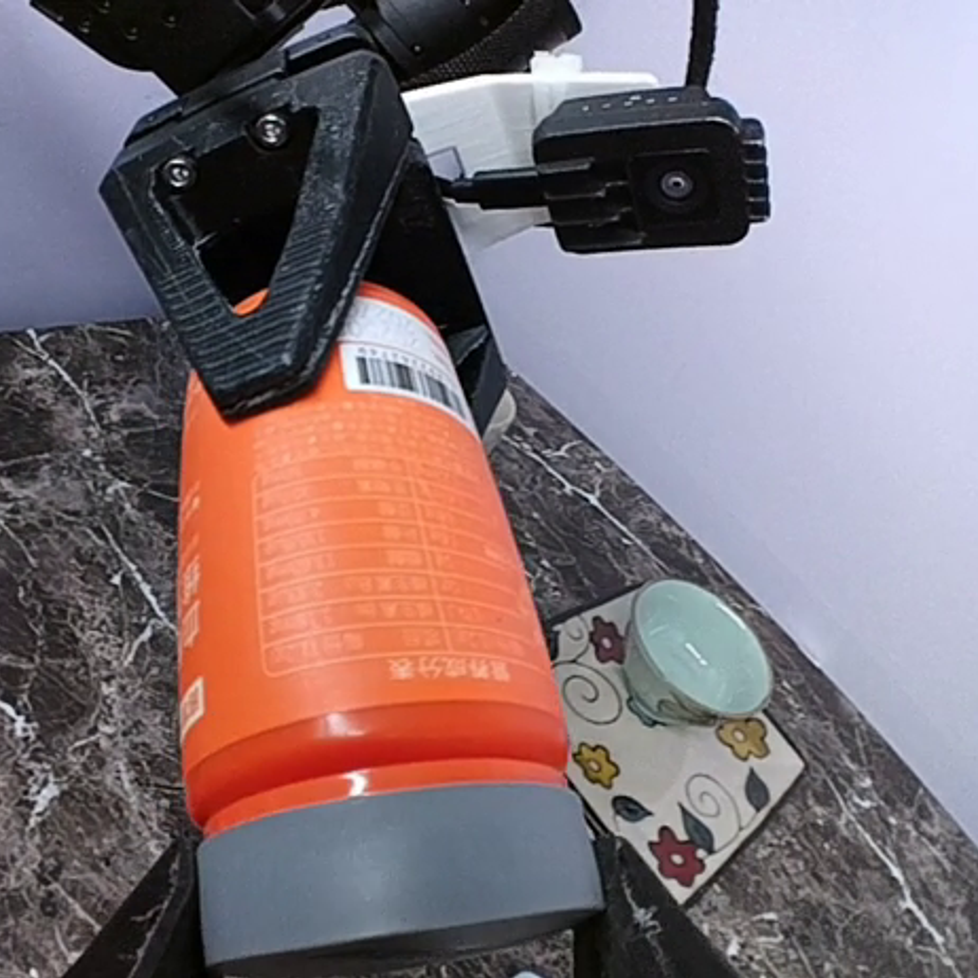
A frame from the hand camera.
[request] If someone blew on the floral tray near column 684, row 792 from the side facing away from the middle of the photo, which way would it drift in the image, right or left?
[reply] Left
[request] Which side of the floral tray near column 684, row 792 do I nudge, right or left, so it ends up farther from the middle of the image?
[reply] Left
